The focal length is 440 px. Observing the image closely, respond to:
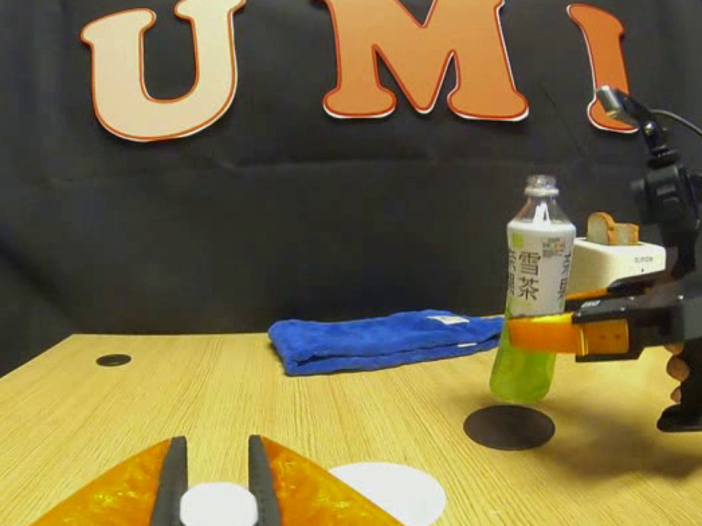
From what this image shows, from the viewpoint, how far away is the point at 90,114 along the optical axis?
637 millimetres

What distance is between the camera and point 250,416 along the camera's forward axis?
1.470ft

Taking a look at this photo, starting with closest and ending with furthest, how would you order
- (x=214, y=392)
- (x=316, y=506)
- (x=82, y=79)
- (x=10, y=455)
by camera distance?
1. (x=316, y=506)
2. (x=10, y=455)
3. (x=214, y=392)
4. (x=82, y=79)

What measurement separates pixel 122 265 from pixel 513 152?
2.495 ft

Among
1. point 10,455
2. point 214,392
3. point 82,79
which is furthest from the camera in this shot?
point 82,79

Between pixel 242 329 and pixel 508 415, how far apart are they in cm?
48.3

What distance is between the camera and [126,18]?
2.037ft

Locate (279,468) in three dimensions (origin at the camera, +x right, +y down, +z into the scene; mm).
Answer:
(-17, 73, 119)

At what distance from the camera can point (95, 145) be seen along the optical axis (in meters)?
0.647

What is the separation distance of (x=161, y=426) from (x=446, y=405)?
12.83 inches

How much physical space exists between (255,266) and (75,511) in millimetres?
657

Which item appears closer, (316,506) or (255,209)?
(316,506)

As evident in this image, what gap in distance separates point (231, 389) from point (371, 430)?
0.197 meters

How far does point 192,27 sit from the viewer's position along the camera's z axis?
646 mm

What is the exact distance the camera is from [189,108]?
66.6 cm

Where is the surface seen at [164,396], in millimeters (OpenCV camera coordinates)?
(-222, 194, 475)

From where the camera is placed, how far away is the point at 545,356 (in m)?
0.373

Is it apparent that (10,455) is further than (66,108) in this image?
No

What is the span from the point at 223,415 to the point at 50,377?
28.5 centimetres

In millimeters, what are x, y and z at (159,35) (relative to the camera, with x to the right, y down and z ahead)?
(-322, -492, 640)

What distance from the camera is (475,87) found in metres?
0.717

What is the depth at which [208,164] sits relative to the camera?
0.683 metres
